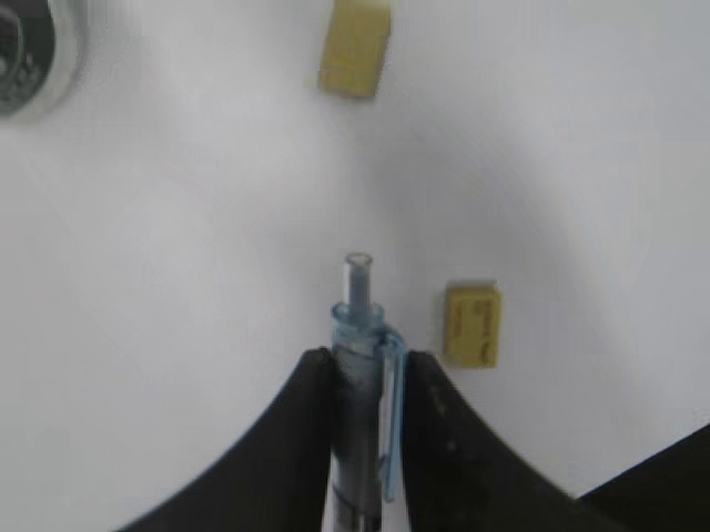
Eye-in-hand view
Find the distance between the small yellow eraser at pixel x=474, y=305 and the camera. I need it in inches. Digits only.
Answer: 9.6
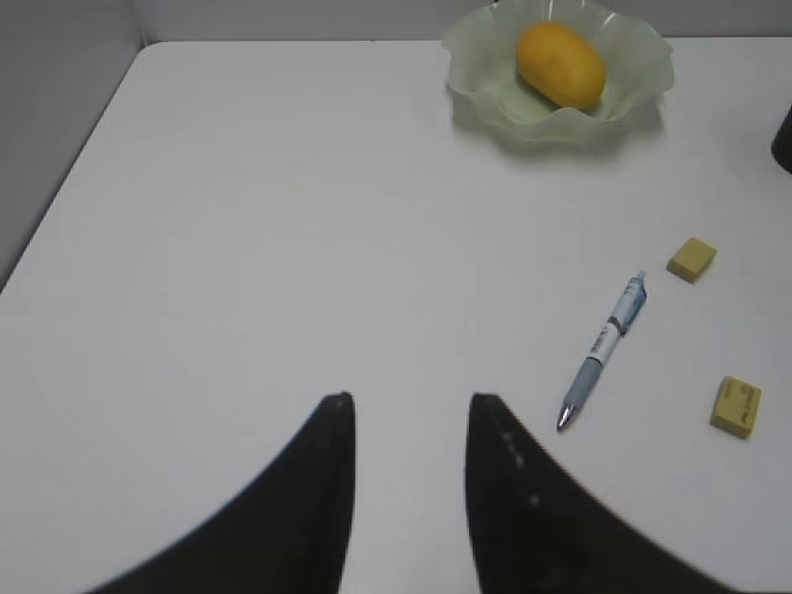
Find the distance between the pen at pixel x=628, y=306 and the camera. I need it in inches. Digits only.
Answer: 16.9
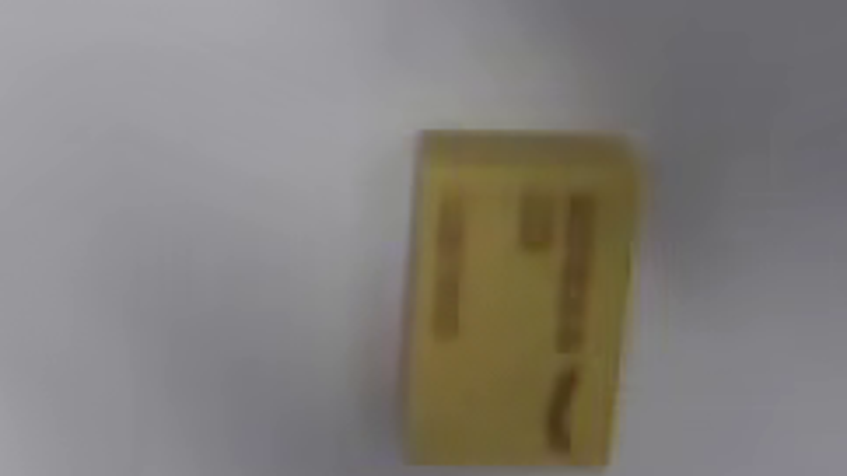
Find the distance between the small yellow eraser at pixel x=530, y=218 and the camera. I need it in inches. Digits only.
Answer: 6.5
